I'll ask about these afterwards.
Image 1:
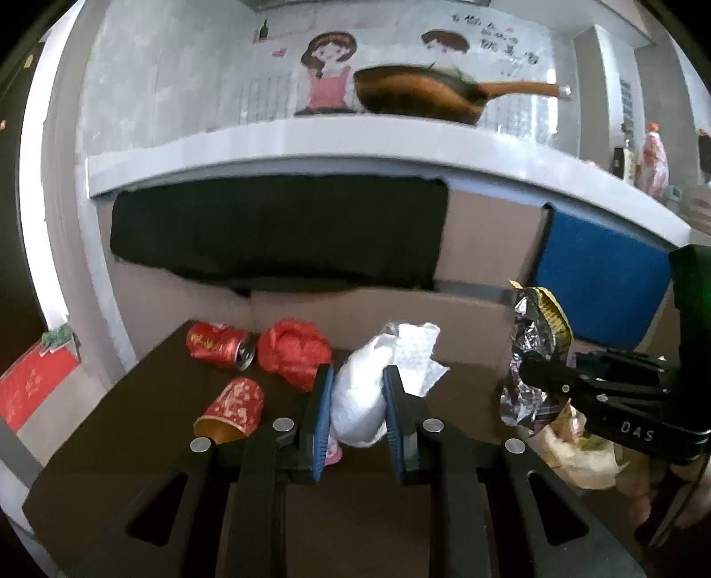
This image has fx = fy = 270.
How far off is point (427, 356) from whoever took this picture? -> Point (427, 356) sits about 11.6 centimeters away.
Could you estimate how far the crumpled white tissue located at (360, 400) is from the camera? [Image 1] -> I'd estimate 9.6 centimeters.
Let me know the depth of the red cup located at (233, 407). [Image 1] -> 24.4 centimeters or so.
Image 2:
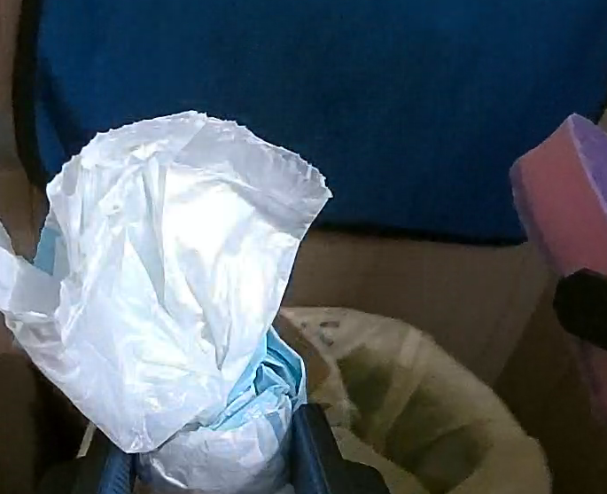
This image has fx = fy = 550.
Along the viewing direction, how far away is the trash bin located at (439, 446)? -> About 28.2 centimeters from the camera.
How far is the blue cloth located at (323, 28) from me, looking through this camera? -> Roughly 23.2 centimeters from the viewpoint.
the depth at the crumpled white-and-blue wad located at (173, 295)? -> 9.7 centimeters.
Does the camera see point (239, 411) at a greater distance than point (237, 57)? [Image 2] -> no
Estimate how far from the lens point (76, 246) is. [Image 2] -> The depth is 9.1 centimeters.
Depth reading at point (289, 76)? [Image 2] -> Depth: 23.9 centimeters.
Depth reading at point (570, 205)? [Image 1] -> Depth: 29.0 centimeters.
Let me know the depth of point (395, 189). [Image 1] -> Point (395, 189) sits about 32.0 centimeters away.
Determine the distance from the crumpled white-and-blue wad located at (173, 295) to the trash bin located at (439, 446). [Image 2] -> Estimated: 23.3 centimeters.
